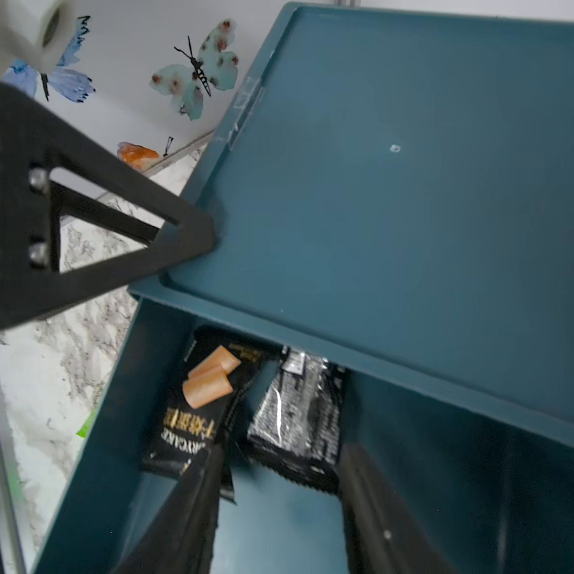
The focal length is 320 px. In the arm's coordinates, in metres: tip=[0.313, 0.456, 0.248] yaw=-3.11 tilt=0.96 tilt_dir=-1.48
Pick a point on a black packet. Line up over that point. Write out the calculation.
Black packet: at (188, 427)
Spot straight below the gripper: (285, 470)
Offset right in the picture: about -0.047 m
Offset up in the picture: about 0.018 m
Picture right, in the arm's axes = (cos(yaw), sin(yaw)) = (cos(-3.11), sin(-3.11)) = (-1.000, -0.032)
Picture up, in the arm's axes = (-sin(yaw), cos(yaw)) = (0.032, -1.000)
Move = offset right * picture right + offset up * picture up = -0.047 * (-1.000, -0.032) + 0.018 * (0.032, -1.000) = (0.048, -0.016) m
New position = tip + move = (0.313, 0.456) + (0.048, -0.016) = (0.361, 0.440) m
Length of the move = sqrt(0.048^2 + (-0.016)^2) = 0.051 m
Lined up to begin with (within 0.02 m)? 0.051 >= 0.02, so no
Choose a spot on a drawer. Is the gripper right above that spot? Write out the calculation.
Drawer: at (510, 499)
Spot straight below the gripper: (285, 470)
Offset right in the picture: about 0.103 m
Offset up in the picture: about -0.009 m
Picture right, in the arm's axes = (cos(yaw), sin(yaw)) = (cos(-3.11), sin(-3.11)) = (-1.000, -0.032)
Picture up, in the arm's axes = (-sin(yaw), cos(yaw)) = (0.032, -1.000)
Move = offset right * picture right + offset up * picture up = 0.103 * (-1.000, -0.032) + (-0.009) * (0.032, -1.000) = (-0.103, 0.006) m
New position = tip + move = (0.313, 0.456) + (-0.103, 0.006) = (0.210, 0.462) m
Length of the move = sqrt((-0.103)^2 + 0.006^2) = 0.103 m
Lined up (within 0.02 m)? 0.103 >= 0.02, so no
